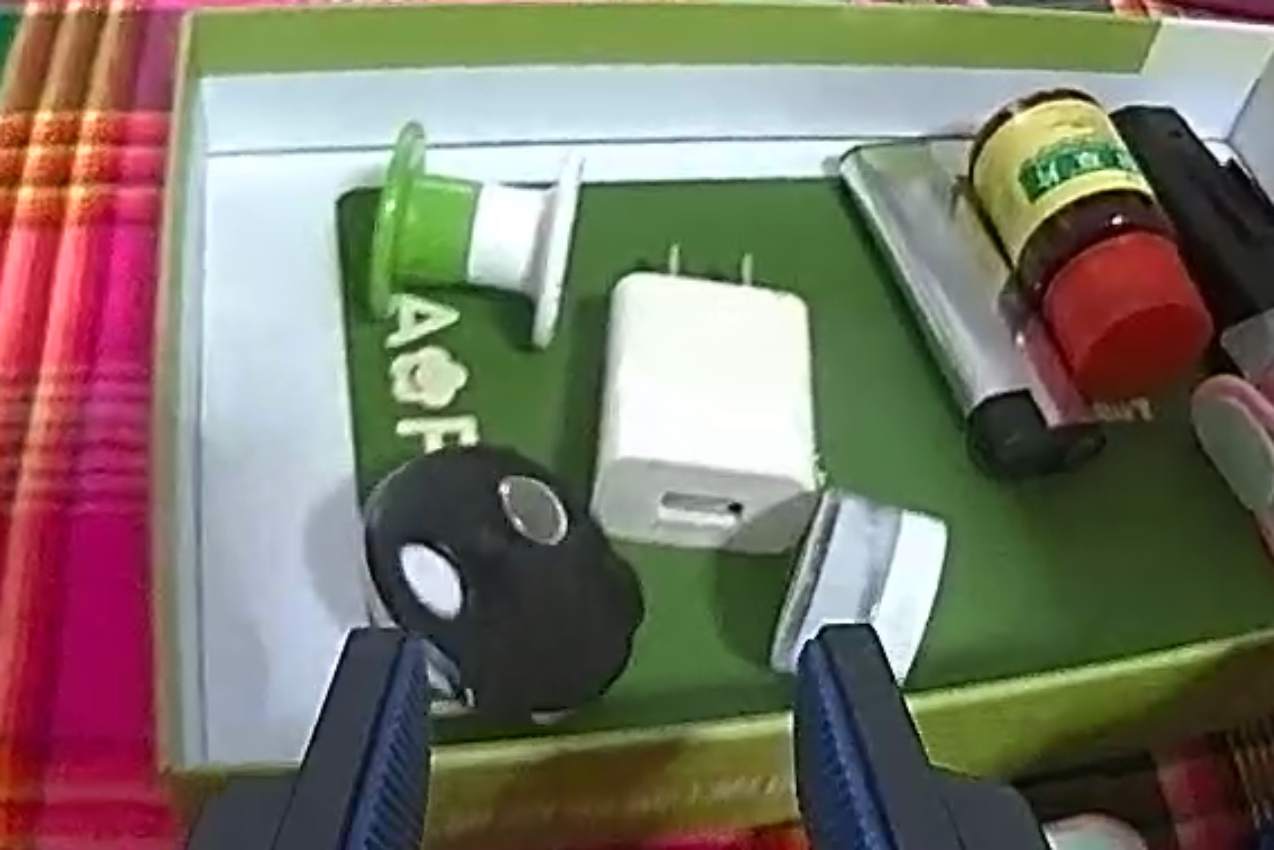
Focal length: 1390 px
1. Would tapping the green box at pixel <285, 117> from the left move it closer to the middle of the image?
yes
2. Suppose the planner mirrors the frame horizontally. Which side, right or left, holds the green box at pixel <285, 117>?
right
